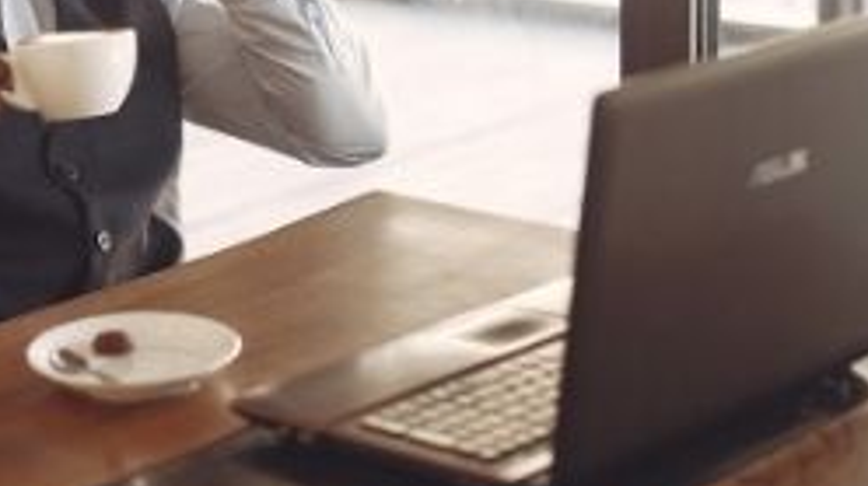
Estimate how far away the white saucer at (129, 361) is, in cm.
160.7
